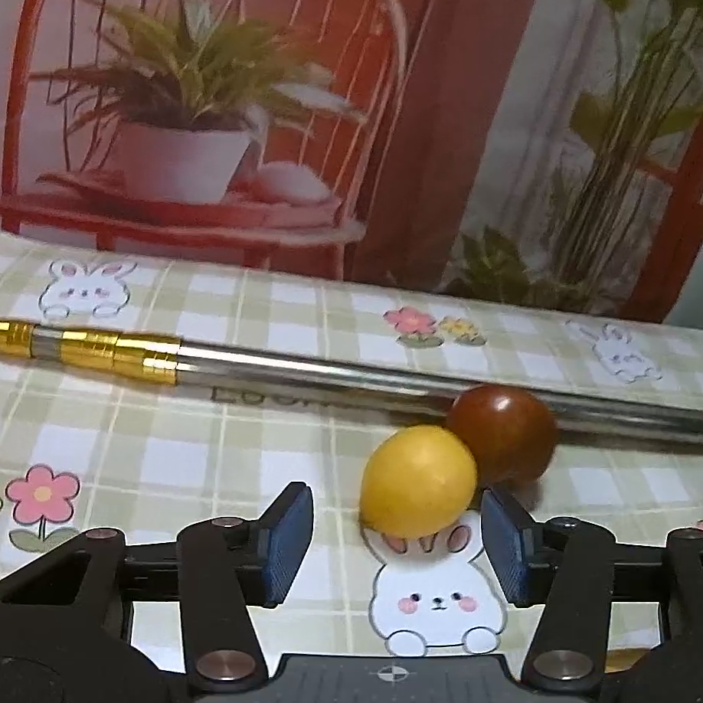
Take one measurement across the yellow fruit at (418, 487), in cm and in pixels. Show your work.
Actual span: about 5.6 cm
Edge pixels: (412, 540), (426, 425)
Span in the image = sqrt((426 - 412)^2 + (540 - 425)^2) = 116 px
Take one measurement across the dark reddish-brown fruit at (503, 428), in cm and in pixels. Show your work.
Actual span: about 6.1 cm
Edge pixels: (478, 386), (535, 481)
Span in the image = sqrt((535 - 478)^2 + (481 - 386)^2) = 111 px
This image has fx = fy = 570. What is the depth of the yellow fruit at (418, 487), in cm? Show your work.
Depth = focal length * actual span / span in the image = 570 * 5.6 / 116 = 27.5 cm
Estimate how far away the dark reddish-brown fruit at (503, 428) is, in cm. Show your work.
Depth = focal length * actual span / span in the image = 570 * 6.1 / 111 = 31.3 cm
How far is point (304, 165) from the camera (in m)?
0.56
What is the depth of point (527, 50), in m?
0.52
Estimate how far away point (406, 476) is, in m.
0.26
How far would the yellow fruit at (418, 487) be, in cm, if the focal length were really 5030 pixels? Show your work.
Depth = focal length * actual span / span in the image = 5030 * 5.6 / 116 = 242.8 cm
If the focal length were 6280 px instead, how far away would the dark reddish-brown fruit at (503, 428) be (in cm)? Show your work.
Depth = focal length * actual span / span in the image = 6280 * 6.1 / 111 = 345.1 cm
